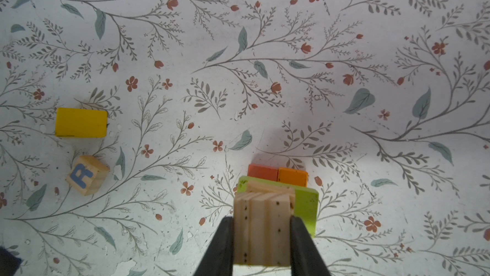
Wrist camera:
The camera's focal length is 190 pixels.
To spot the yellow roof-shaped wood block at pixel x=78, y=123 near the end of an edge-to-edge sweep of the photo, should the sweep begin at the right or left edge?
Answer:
Right
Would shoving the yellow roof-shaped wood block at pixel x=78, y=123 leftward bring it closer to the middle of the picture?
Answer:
No
